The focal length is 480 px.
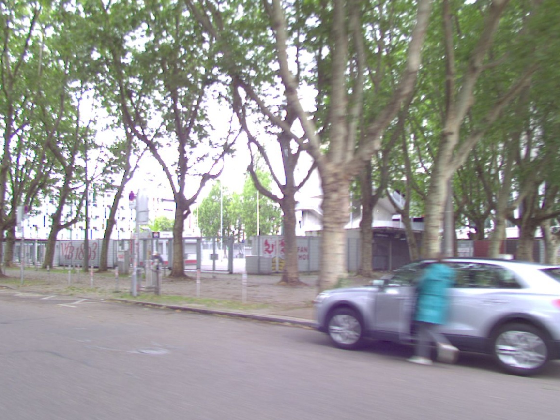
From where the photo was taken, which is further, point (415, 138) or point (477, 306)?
point (415, 138)

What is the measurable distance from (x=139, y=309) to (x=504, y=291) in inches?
411

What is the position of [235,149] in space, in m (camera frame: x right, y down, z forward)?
(-3.36, -4.30, 35.79)

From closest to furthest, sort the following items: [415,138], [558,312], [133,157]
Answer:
[558,312] → [133,157] → [415,138]

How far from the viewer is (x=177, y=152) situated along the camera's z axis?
32011 mm

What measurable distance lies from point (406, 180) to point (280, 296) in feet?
63.3

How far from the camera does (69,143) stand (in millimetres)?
42219

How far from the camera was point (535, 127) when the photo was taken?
23.5 m

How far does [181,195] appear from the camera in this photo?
1079 inches

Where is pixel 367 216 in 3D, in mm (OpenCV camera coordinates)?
(12792, 929, 72066)

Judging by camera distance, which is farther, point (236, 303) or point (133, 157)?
point (133, 157)

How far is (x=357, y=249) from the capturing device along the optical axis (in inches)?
1434

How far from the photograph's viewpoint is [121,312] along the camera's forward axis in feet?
42.8

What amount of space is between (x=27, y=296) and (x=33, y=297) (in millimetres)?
632

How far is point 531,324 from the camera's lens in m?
6.56

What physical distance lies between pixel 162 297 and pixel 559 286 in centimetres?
1357

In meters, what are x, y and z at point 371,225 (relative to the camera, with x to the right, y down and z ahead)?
(13.35, 2.27, 72.16)

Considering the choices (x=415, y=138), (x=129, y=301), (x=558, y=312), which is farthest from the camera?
(x=415, y=138)

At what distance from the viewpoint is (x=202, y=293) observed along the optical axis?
1937cm

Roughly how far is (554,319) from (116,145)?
3920 centimetres

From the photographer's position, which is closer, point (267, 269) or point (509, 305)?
point (509, 305)

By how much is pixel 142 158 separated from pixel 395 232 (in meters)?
20.1

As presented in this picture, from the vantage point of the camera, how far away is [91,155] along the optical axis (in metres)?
41.5
